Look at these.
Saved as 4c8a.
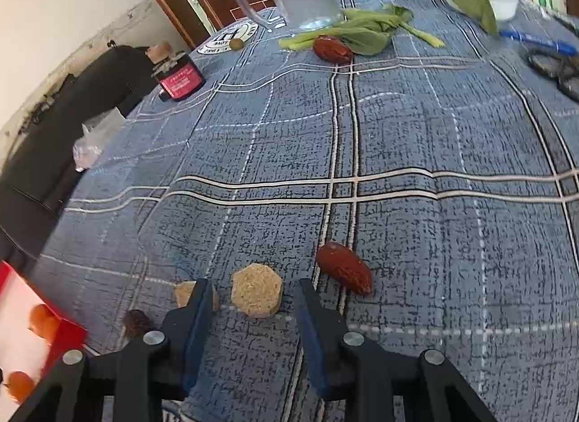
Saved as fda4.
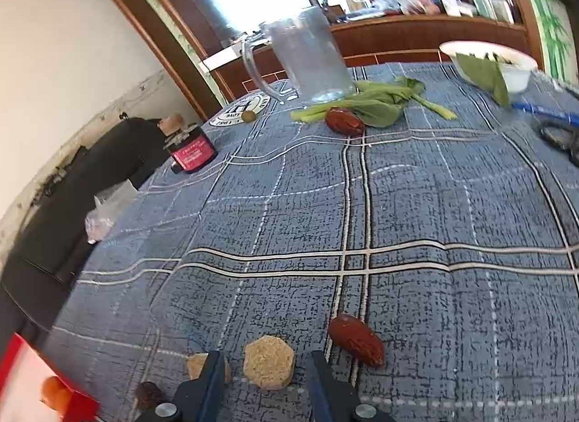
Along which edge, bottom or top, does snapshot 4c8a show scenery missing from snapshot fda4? bottom
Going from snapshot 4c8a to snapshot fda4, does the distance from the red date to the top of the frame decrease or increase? increase
